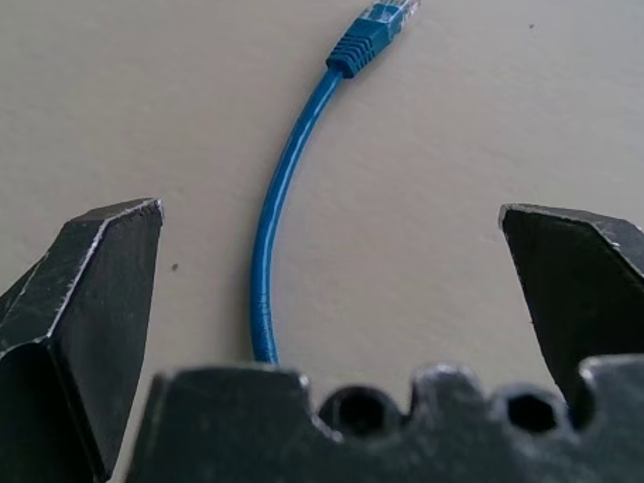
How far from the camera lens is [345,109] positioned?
17.4cm

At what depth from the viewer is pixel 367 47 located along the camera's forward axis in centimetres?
18.0

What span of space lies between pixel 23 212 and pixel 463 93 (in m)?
0.138

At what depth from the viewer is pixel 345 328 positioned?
0.138 m

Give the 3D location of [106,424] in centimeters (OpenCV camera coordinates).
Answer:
(-2.7, 2.3, 6.9)

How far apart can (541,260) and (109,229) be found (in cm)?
6.6

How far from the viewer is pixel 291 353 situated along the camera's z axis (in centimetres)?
13.5

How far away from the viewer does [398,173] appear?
163 mm

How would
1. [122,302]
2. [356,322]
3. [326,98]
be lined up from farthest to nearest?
[326,98]
[356,322]
[122,302]

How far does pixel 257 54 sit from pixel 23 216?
89 mm

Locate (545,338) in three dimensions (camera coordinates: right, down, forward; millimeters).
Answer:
(36, 15, 90)

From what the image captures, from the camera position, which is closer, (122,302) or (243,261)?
(122,302)

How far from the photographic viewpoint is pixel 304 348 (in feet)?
0.444

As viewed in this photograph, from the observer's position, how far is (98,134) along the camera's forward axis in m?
0.160

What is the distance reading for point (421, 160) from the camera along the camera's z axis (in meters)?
0.166

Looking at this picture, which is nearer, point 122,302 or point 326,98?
point 122,302

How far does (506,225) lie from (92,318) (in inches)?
2.81

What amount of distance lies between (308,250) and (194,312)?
0.034 meters

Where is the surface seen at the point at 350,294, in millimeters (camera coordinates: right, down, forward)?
(7, 13, 142)

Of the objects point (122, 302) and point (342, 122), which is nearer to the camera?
point (122, 302)

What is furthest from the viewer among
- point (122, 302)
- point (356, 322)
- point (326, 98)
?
point (326, 98)

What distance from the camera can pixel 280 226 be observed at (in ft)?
0.495

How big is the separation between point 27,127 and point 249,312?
90 mm
